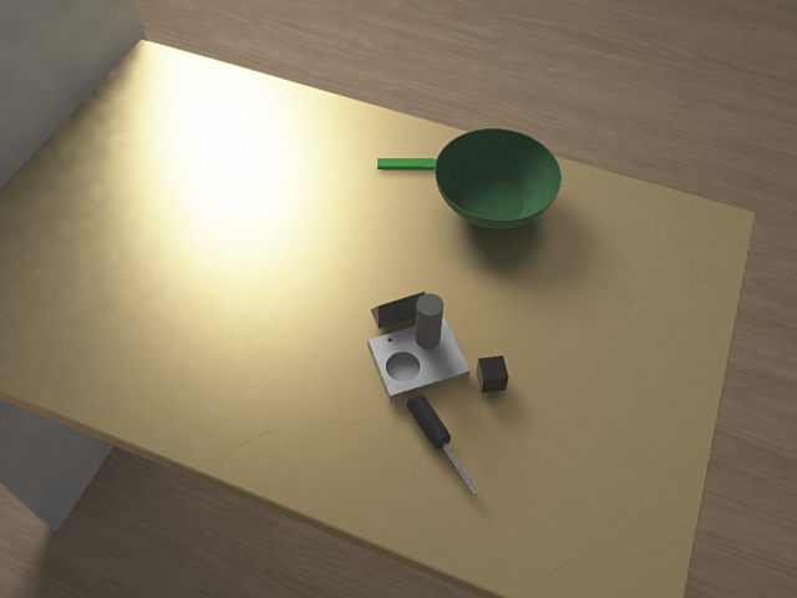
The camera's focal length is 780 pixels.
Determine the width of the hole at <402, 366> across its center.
~3.9 centimeters
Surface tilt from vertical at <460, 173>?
~42°
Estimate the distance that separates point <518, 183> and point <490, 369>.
~30.6 centimeters
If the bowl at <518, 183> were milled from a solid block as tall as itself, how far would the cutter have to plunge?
~5.7 centimeters
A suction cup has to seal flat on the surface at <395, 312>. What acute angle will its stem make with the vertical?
~90°
